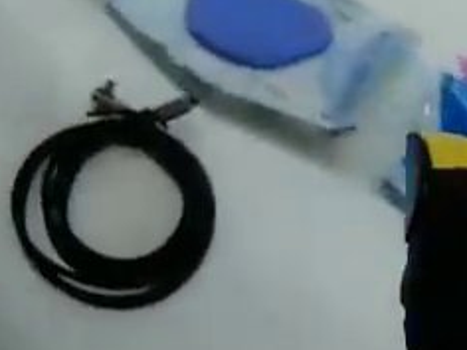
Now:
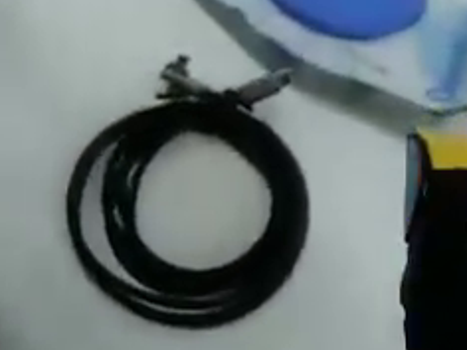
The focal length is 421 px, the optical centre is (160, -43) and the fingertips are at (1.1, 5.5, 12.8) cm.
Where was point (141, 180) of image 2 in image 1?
[73, 185]
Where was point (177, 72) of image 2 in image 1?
[105, 94]
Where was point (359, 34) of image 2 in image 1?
[265, 64]
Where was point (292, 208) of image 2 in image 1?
[200, 209]
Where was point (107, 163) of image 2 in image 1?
[45, 171]
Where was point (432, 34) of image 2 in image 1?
[334, 63]
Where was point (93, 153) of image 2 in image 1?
[35, 161]
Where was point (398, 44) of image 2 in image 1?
[301, 72]
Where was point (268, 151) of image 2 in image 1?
[180, 162]
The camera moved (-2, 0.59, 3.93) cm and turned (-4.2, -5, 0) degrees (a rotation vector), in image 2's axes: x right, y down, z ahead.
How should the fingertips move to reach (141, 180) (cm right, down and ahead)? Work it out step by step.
Same point in image 1: (73, 185)
Lens distortion: too large to triangulate
Depth by eye ≈ 17.6 cm
Right of the camera ≈ -0.9 cm
Down from the camera ≈ 10.4 cm
From the fingertips = (right, down, depth) − fingertips = (-0.9, 10.4, 17.6) − (1.1, 5.5, 12.8) = (-2.0, 4.9, 4.8) cm
Would closing now pinch that exact spot? no
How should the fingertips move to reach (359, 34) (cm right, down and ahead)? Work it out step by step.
Same point in image 1: (265, 64)
Lens distortion: too large to triangulate
Depth by eye ≈ 20.1 cm
Right of the camera ≈ 10.4 cm
Down from the camera ≈ 4.1 cm
From the fingertips = (right, down, depth) − fingertips = (10.4, 4.1, 20.1) − (1.1, 5.5, 12.8) = (9.3, -1.4, 7.3) cm
Would closing now pinch that exact spot? no
